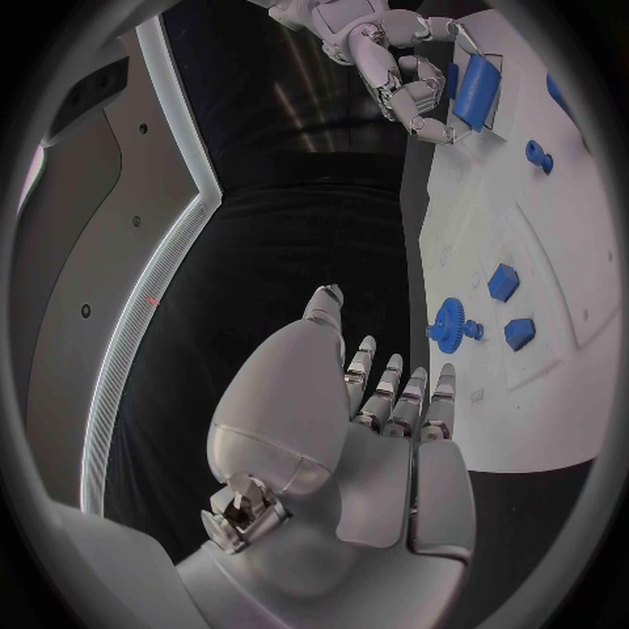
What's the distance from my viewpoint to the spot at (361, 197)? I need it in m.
0.997 m from the camera.

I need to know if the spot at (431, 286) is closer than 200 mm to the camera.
No.

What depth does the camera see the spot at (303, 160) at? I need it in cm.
About 107.3 cm from the camera.

